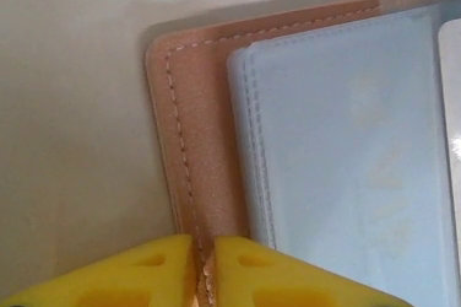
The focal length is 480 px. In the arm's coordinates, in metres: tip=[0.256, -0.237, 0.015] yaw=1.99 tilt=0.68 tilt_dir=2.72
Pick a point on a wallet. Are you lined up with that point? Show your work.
Wallet: pixel (188, 59)
Going straight down, the gripper lands at: (195, 254)
Error right in the image ≈ -0.003 m
Error up in the image ≈ 0.038 m
Image right, in the arm's axes = (cos(yaw), sin(yaw)) = (cos(1.99), sin(1.99)) = (-0.407, 0.913)
Image up, in the arm's axes = (-sin(yaw), cos(yaw)) = (-0.913, -0.407)
Move = error right · image right + error up · image up = -0.003 · (-0.407, 0.913) + 0.038 · (-0.913, -0.407) = (-0.033, -0.018) m
Goal = tip + move = (0.256, -0.237) + (-0.033, -0.018) = (0.223, -0.255) m
Length of the move = √((-0.033)² + (-0.018)²) = 0.038 m
Lined up (within 0.02 m)? 0.038 ≥ 0.02, so no
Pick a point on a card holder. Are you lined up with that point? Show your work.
Card holder: pixel (337, 106)
Going straight down, the gripper lands at: (195, 254)
Error right in the image ≈ 0.030 m
Error up in the image ≈ 0.029 m
Image right, in the arm's axes = (cos(yaw), sin(yaw)) = (cos(1.99), sin(1.99)) = (-0.407, 0.913)
Image up, in the arm's axes = (-sin(yaw), cos(yaw)) = (-0.913, -0.407)
Move = error right · image right + error up · image up = 0.030 · (-0.407, 0.913) + 0.029 · (-0.913, -0.407) = (-0.039, 0.016) m
Goal = tip + move = (0.256, -0.237) + (-0.039, 0.016) = (0.217, -0.221) m
Length of the move = √((-0.039)² + 0.016²) = 0.042 m
Lined up (within 0.02 m)? 0.042 ≥ 0.02, so no
